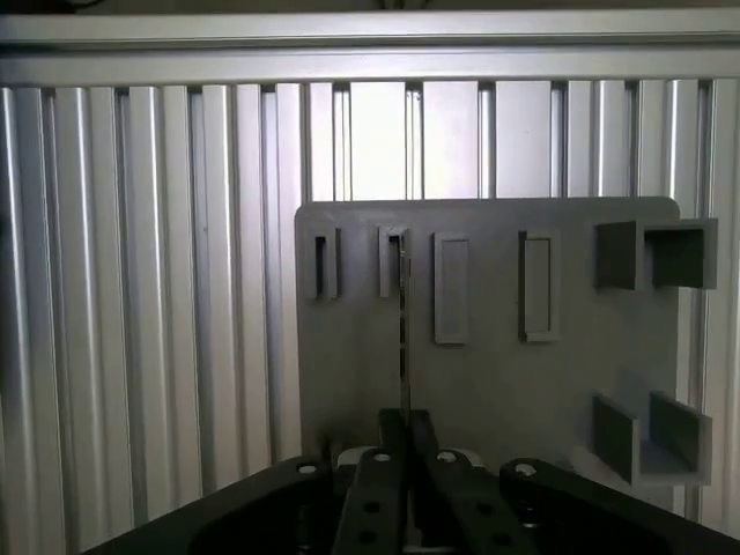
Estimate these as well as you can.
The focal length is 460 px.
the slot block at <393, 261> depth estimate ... 24 centimeters
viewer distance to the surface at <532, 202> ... 24 centimeters
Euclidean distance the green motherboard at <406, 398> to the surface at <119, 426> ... not visible
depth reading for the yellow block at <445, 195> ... not in view
